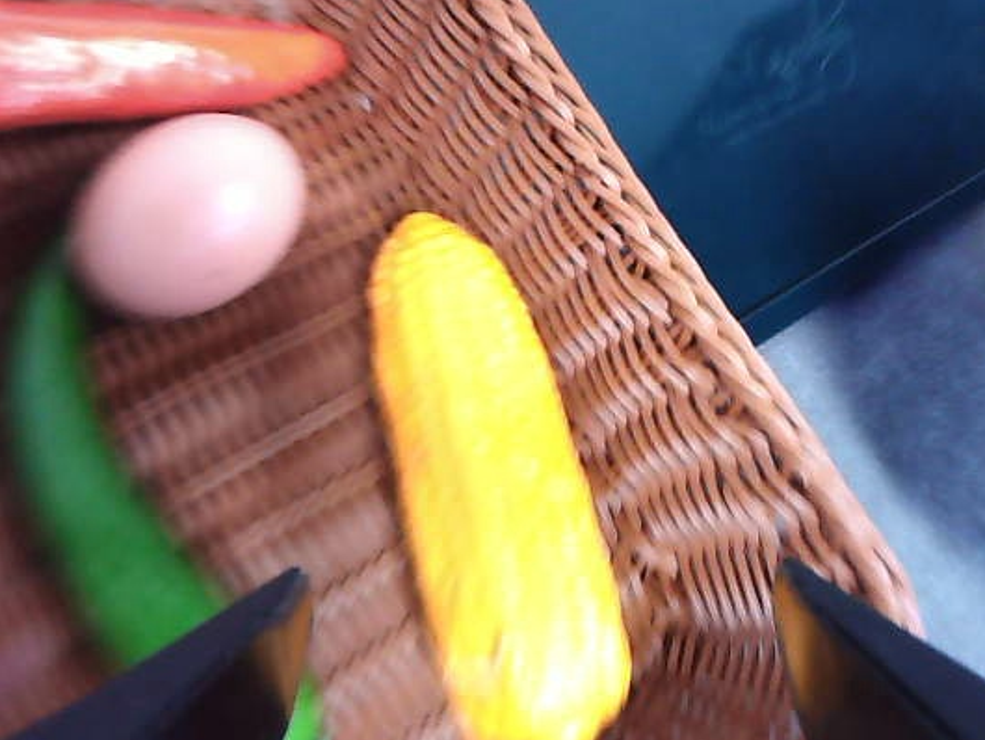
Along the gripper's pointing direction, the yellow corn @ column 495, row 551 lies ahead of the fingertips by 2.5 inches.
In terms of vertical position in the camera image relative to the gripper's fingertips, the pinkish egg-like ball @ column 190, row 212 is further up.
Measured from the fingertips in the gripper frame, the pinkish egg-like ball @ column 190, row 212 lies 3.5 inches left, 1.5 inches up and 4.2 inches forward.
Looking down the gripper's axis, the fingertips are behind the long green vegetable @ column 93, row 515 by 2.5 inches.
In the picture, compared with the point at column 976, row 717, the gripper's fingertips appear higher.
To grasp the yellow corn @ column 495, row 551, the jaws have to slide left.
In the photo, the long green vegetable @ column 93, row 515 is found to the left of the gripper.
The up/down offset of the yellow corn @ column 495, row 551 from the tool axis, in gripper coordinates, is 1.3 inches down.
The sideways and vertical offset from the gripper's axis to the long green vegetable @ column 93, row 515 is 4.1 inches left and 0.9 inches down.
